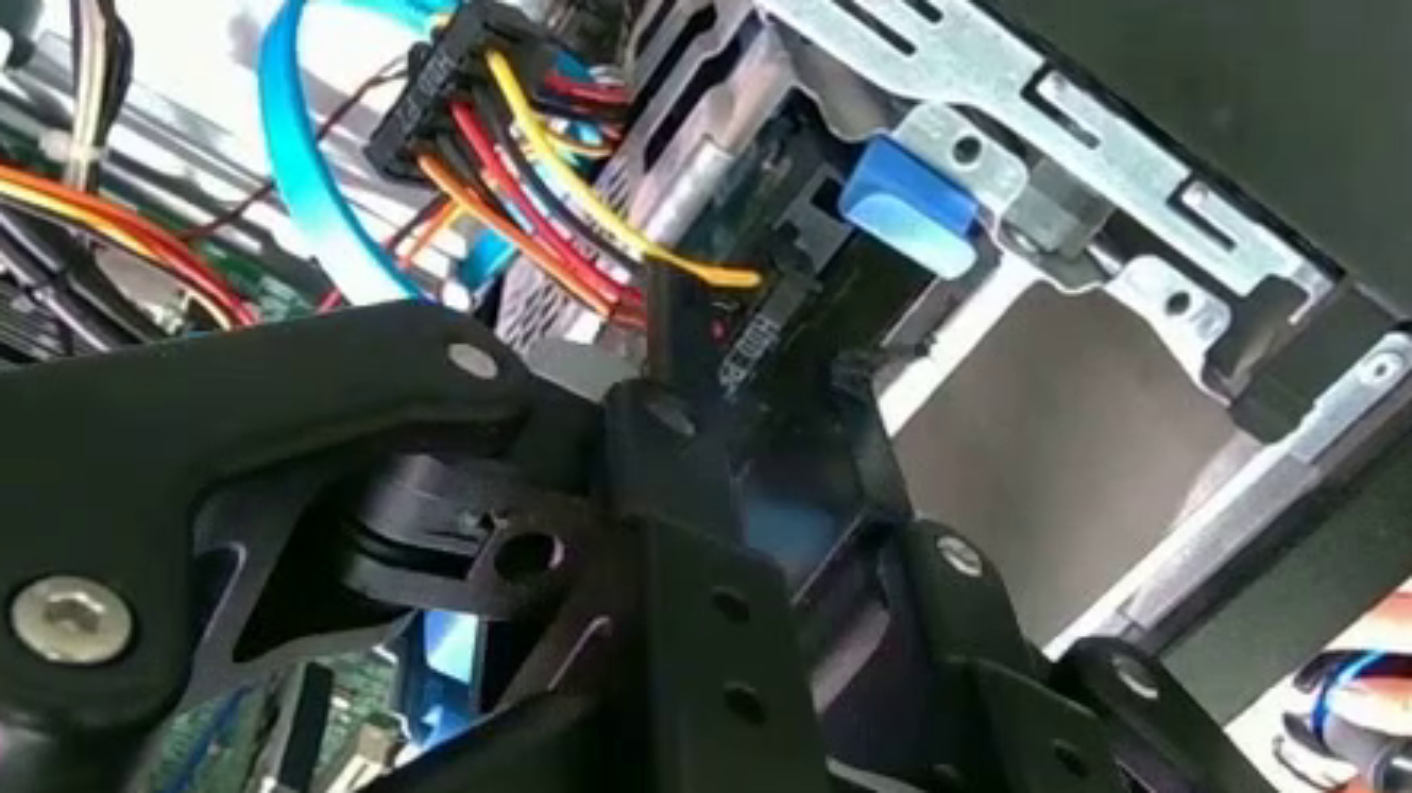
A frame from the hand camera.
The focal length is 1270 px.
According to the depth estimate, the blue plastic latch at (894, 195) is 145 mm from the camera.
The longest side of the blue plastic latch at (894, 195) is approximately 16 mm.
